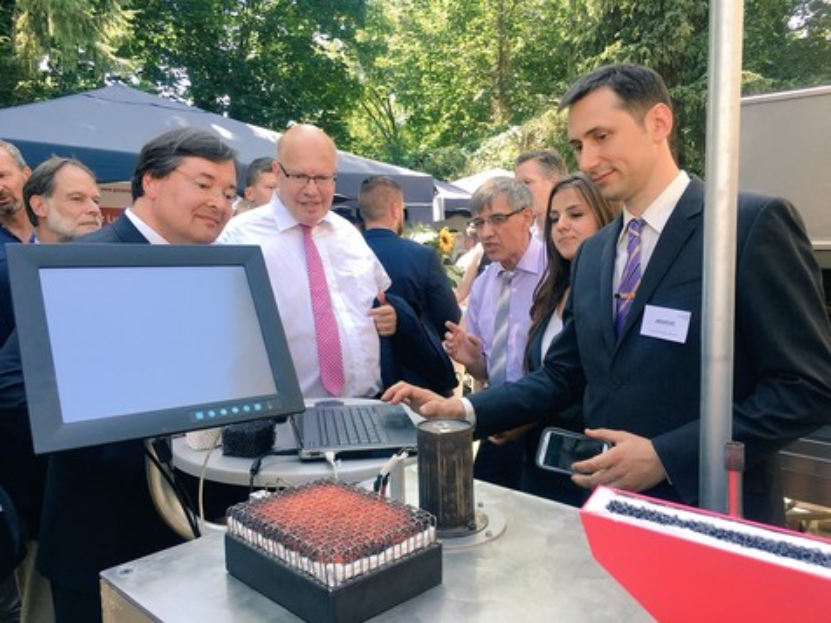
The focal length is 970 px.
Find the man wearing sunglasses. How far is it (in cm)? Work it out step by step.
Location: (498, 308)
Edge pixels: (494, 482), (505, 178)
Span in the image = √((505 - 494)² + (482 - 178)²) = 304 px
Physical span ≈ 102.8 cm
Distance from the camera = focal length · physical span / span in the image = 970 · 102.8 / 304 = 328.0 cm
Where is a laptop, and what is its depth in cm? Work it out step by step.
Location: (353, 430)
Edge pixels: (292, 430), (416, 430)
Span in the image = 416 - 292 = 124 px
Physical span ≈ 26.1 cm
Distance from the camera = focal length · physical span / span in the image = 970 · 26.1 / 124 = 204.2 cm
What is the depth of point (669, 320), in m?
1.970
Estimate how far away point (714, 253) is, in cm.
141.7
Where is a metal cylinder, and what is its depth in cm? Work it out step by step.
Location: (447, 473)
Edge pixels: (442, 419), (453, 534)
Span in the image = √((453 - 442)² + (534 - 419)²) = 116 px
Physical span ≈ 18.3 cm
Distance from the camera = focal length · physical span / span in the image = 970 · 18.3 / 116 = 153.0 cm
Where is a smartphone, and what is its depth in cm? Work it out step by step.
Location: (566, 449)
Edge pixels: (536, 452), (608, 444)
Span in the image = √((608 - 536)² + (452 - 444)²) = 72 px
Physical span ≈ 12.5 cm
Distance from the camera = focal length · physical span / span in the image = 970 · 12.5 / 72 = 168.4 cm
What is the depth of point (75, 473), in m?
2.084
